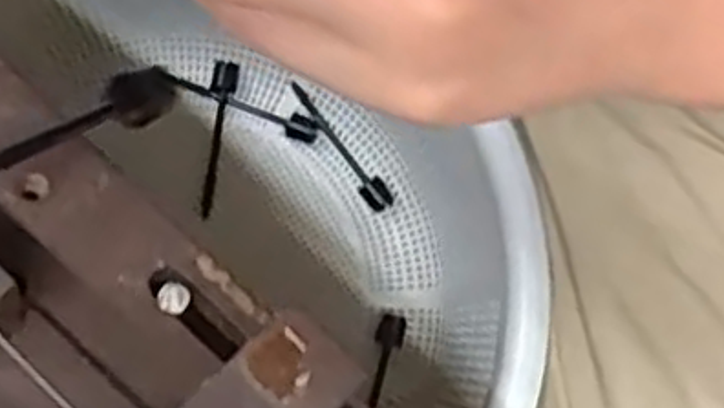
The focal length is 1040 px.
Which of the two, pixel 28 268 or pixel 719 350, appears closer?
pixel 28 268

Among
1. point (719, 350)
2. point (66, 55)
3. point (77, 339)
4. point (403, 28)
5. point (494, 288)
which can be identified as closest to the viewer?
point (403, 28)

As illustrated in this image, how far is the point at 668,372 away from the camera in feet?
1.430

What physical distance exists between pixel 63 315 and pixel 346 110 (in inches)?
14.05

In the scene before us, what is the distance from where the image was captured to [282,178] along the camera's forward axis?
0.583 meters

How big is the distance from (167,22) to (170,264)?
0.335 metres

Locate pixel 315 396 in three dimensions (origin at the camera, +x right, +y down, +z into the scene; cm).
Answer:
(-0.8, 3.3, 18.2)

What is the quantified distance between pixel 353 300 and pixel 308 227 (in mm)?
48

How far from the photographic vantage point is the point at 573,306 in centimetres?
45.2

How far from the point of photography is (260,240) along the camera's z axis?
0.577m

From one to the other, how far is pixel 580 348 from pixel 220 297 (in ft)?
0.767

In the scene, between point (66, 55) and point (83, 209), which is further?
point (66, 55)

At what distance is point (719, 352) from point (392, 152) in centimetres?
21.7

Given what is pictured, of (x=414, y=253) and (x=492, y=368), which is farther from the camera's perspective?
(x=414, y=253)

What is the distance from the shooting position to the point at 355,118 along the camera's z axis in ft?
1.928

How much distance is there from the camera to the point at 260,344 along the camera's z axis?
7.24 inches

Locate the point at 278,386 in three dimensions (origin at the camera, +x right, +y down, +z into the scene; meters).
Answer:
(-0.014, 0.032, 0.182)

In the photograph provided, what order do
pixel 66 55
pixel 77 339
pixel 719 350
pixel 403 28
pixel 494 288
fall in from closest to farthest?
1. pixel 403 28
2. pixel 77 339
3. pixel 719 350
4. pixel 494 288
5. pixel 66 55

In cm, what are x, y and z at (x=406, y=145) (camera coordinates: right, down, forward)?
(2.5, -3.2, 57.5)

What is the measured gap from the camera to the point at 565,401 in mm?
449

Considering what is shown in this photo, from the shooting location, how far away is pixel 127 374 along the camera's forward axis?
9.66 inches

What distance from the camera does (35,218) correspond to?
25.2 centimetres
